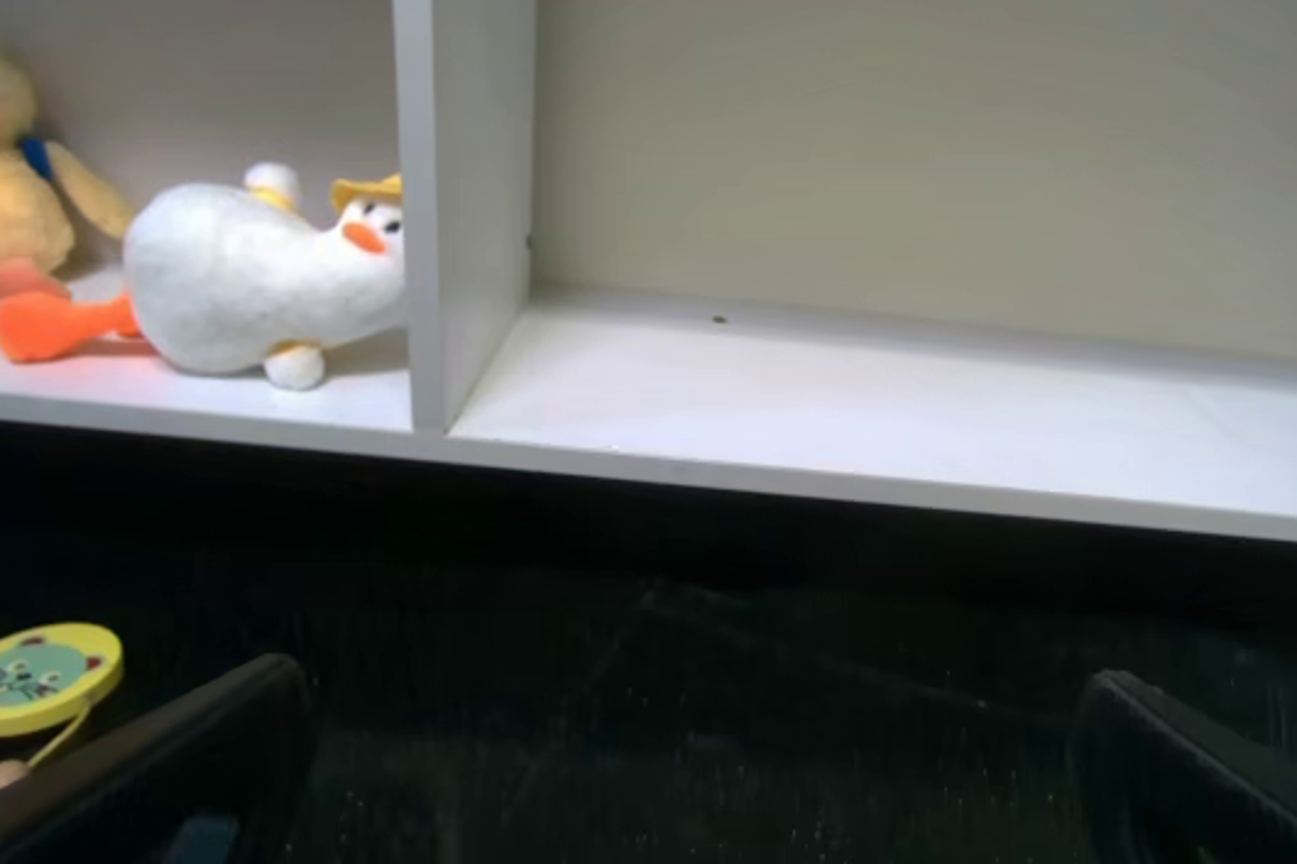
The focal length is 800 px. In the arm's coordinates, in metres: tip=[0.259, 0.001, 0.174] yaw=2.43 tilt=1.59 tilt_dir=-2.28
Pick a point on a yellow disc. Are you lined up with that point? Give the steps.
Yellow disc: at (47, 669)
Going straight down, the gripper lands: below the image
Gap right in the image ~ -0.218 m
Gap up in the image ~ 0.135 m
Image right, in the arm's axes = (cos(yaw), sin(yaw)) = (cos(2.43), sin(2.43)) = (-0.757, 0.653)
Image up, in the arm's axes = (-sin(yaw), cos(yaw)) = (-0.653, -0.757)
Move = gap right * image right + gap up * image up = -0.218 * (-0.757, 0.653) + 0.135 * (-0.653, -0.757) = (0.077, -0.245) m
Target = tip + move = (0.259, 0.001) + (0.077, -0.245) = (0.336, -0.244) m
Length of the move = sqrt(0.077**2 + (-0.245)**2) = 0.257 m
Lined up (within 0.02 m)? 0.257 >= 0.02, so no
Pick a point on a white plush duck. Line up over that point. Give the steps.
White plush duck: at (260, 290)
Going straight down, the gripper lands: below the image
Gap right in the image ~ -0.163 m
Gap up in the image ~ 0.216 m
Image right, in the arm's axes = (cos(yaw), sin(yaw)) = (cos(2.43), sin(2.43)) = (-0.757, 0.653)
Image up, in the arm's axes = (-sin(yaw), cos(yaw)) = (-0.653, -0.757)
Move = gap right * image right + gap up * image up = -0.163 * (-0.757, 0.653) + 0.216 * (-0.653, -0.757) = (-0.018, -0.270) m
Target = tip + move = (0.259, 0.001) + (-0.018, -0.270) = (0.241, -0.269) m
Length of the move = sqrt((-0.018)**2 + (-0.270)**2) = 0.271 m
Lined up before the move (within 0.02 m)? 0.271 >= 0.02, so no
